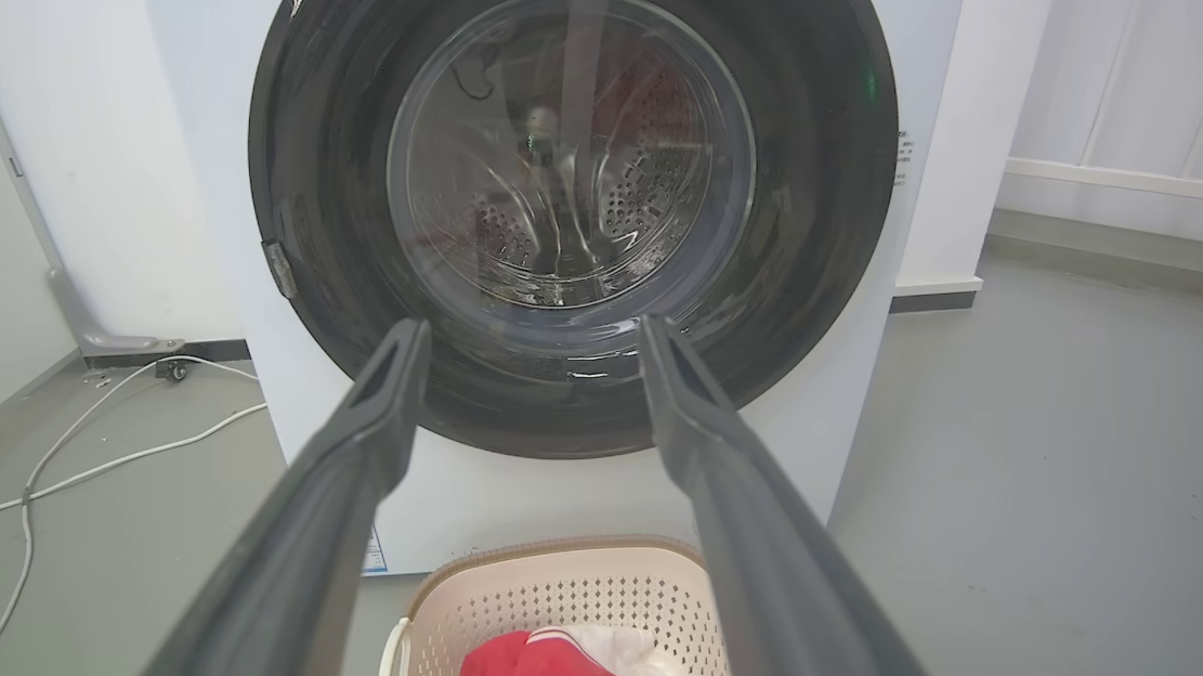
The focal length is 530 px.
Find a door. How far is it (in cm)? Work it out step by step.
Location: (831, 208)
Edge pixels: (252, 192), (890, 192)
Size in pixels = 890 − 252 = 638 px
True size ≈ 48.5 cm
Distance from the camera = focal length × true size ÷ size in pixels = 530 × 48.5 ÷ 638 = 40.3 cm
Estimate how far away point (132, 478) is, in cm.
85.1
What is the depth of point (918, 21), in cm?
38.5
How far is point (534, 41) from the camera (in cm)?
40.0
